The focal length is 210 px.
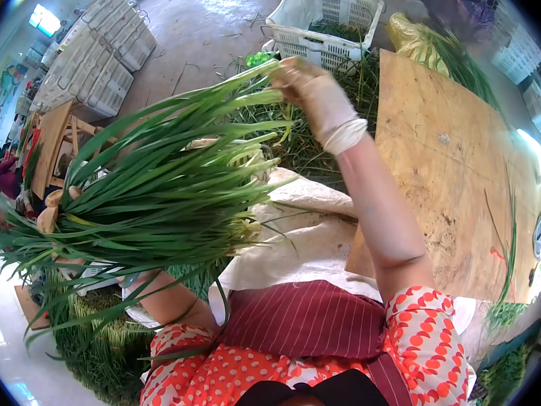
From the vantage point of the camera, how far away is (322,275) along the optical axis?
0.383 m

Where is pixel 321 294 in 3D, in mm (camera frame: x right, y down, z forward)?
(68, 120, 248)

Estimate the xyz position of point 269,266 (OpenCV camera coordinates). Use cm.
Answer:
(-0.2, 12.7, 39.9)

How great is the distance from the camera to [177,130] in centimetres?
17.4

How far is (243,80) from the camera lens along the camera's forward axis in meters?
0.176

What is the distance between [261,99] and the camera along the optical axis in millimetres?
217

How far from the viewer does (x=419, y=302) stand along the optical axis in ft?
0.526

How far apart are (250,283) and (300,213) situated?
183mm

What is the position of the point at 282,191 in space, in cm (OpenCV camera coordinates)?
(2.7, -2.6, 45.9)

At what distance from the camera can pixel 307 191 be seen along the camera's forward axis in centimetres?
44.1

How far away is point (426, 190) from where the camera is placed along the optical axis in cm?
34.4

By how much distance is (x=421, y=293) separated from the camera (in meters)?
0.167

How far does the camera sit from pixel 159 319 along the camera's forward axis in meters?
0.260
